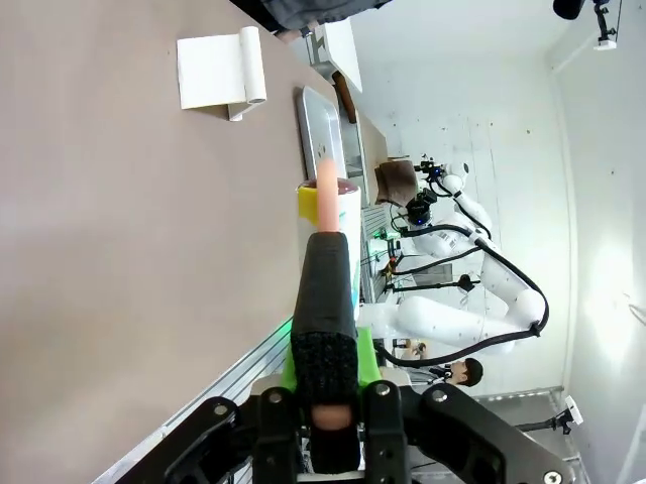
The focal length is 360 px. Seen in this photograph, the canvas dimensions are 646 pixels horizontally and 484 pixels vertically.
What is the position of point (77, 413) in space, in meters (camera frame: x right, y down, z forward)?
(-0.217, 0.132, 0.241)

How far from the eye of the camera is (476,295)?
3.854m

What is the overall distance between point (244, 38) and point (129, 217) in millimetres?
277

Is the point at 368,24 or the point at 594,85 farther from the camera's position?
the point at 368,24

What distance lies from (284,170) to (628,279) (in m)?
2.875

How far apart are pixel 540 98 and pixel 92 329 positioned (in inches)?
166.84

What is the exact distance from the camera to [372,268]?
2.301 meters

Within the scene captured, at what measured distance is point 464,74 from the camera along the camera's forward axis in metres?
3.499

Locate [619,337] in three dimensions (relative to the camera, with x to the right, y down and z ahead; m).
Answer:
(2.429, 0.644, 2.341)

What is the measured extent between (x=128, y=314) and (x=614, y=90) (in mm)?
3206

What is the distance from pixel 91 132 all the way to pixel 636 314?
10.392ft

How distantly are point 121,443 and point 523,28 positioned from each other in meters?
3.910

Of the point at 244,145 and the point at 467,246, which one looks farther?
the point at 467,246

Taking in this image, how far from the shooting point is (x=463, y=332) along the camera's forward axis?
1.011 metres

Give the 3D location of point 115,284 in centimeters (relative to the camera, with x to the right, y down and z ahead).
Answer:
(-20.5, 2.3, 30.7)

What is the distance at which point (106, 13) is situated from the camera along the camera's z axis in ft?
0.893

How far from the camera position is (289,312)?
2.277 ft

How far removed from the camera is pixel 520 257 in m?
3.641

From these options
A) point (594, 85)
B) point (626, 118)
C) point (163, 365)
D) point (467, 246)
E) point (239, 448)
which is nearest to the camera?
point (239, 448)

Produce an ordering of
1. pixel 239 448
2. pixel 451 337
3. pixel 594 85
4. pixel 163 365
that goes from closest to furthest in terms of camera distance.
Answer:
pixel 239 448, pixel 163 365, pixel 451 337, pixel 594 85

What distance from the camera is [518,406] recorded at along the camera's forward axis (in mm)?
3716

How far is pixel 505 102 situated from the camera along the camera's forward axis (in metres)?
3.392

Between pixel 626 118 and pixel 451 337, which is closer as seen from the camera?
pixel 451 337
